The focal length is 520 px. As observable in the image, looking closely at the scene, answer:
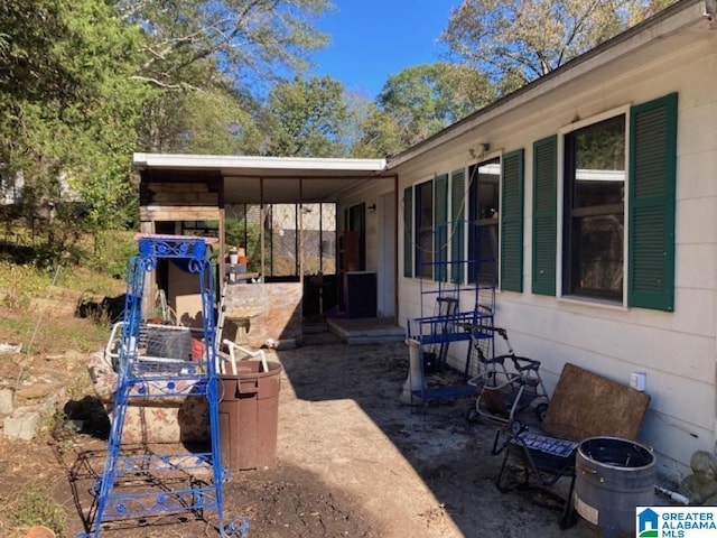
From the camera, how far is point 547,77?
369 centimetres

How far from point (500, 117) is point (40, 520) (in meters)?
4.33

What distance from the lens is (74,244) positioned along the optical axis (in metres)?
10.8

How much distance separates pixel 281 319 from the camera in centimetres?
795

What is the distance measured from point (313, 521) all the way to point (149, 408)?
1.64 meters

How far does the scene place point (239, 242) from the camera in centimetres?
1742

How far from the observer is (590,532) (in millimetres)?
2719

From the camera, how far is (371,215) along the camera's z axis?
10.3 metres

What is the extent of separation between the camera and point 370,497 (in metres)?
3.17

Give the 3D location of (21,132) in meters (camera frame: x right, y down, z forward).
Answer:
(-3.81, -1.54, 5.89)

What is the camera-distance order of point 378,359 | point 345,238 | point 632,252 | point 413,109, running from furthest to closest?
point 413,109 > point 345,238 > point 378,359 > point 632,252

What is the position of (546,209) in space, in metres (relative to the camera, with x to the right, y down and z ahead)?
(1.62, -0.52, 4.50)

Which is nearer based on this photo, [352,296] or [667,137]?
[667,137]

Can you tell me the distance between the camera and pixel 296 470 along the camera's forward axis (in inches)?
140

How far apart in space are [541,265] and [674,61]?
6.16 feet

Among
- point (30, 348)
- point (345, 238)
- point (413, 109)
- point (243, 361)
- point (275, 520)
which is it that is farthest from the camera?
point (413, 109)

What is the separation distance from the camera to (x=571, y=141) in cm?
426

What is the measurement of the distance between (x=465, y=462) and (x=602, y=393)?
43.3 inches

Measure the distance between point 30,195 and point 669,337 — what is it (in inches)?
415

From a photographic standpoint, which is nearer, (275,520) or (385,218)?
(275,520)

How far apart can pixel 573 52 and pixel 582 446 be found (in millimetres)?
15471

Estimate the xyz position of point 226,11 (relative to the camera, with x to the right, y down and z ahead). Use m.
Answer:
(-3.94, -7.69, 15.56)

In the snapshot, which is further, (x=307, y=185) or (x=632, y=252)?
(x=307, y=185)
